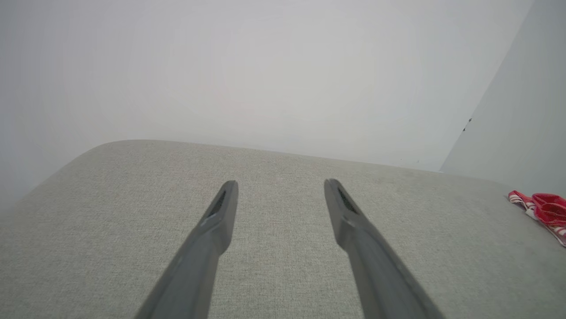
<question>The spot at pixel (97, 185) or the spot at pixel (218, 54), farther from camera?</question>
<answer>Farther: the spot at pixel (218, 54)</answer>
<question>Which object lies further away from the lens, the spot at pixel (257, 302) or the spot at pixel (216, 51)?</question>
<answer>The spot at pixel (216, 51) is further.</answer>
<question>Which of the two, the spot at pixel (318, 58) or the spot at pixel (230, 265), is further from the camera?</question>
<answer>The spot at pixel (318, 58) is farther.</answer>
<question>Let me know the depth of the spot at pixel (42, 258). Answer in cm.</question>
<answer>The spot at pixel (42, 258) sits about 19.4 centimetres away.</answer>
